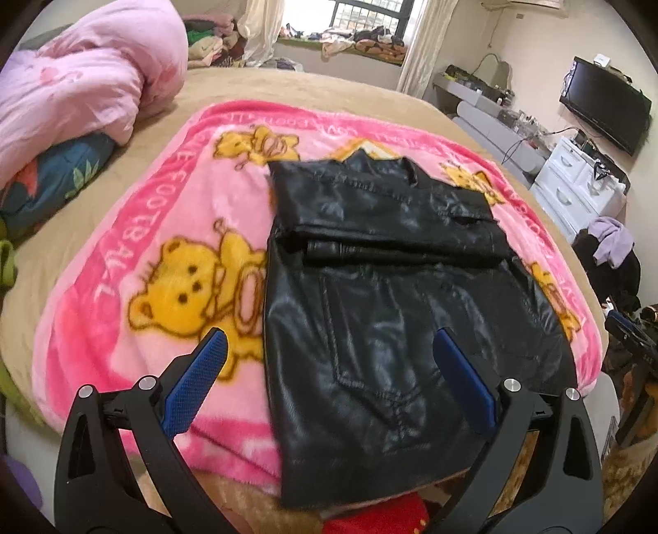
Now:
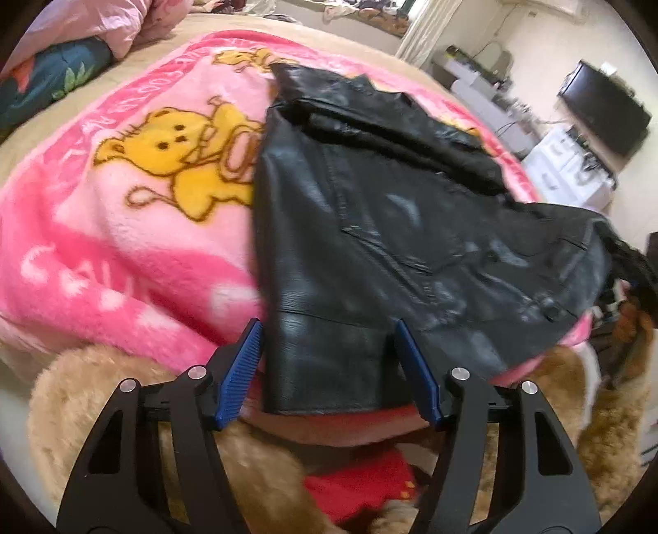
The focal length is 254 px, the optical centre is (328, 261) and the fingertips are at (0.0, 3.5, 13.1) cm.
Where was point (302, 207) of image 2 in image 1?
[300, 366]
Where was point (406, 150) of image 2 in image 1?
[403, 255]
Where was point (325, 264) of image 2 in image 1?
[317, 418]
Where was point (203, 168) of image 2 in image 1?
[222, 322]
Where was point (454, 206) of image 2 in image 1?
[445, 311]
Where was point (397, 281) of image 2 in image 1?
[373, 415]
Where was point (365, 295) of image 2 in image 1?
[346, 434]
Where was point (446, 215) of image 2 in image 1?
[434, 327]
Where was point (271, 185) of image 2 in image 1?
[274, 353]
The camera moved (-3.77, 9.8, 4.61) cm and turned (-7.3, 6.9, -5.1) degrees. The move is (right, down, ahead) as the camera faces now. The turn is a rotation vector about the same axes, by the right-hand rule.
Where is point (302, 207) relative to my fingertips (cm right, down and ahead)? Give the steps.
Same point in image 1: (300, 366)
Lens distortion: too large to triangulate
Depth: about 15.9 cm
Right of the camera = (x - centre x) * depth / focal length = (302 - 328) * 15.9 / 254 = -1.6 cm
Down from the camera = (y - centre y) * depth / focal length = (207 - 261) * 15.9 / 254 = -3.4 cm
From the fingertips = (right, down, depth) - fingertips = (-1.6, -3.4, 15.9) - (0.0, 3.5, 13.1) = (-1.6, -6.9, 2.8) cm
Would closing now pinch that exact spot? no
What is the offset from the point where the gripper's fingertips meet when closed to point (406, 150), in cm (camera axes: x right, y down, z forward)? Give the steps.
Same point in image 1: (403, 255)
Lens distortion: too large to triangulate
Depth: about 29.5 cm
Right of the camera: about 10.1 cm
Down from the camera: about -14.3 cm
From the fingertips = (right, down, depth) - fingertips = (10.1, -14.3, 29.5) - (0.0, 3.5, 13.1) = (10.1, -17.8, 16.4) cm
Would closing now pinch that exact spot? no
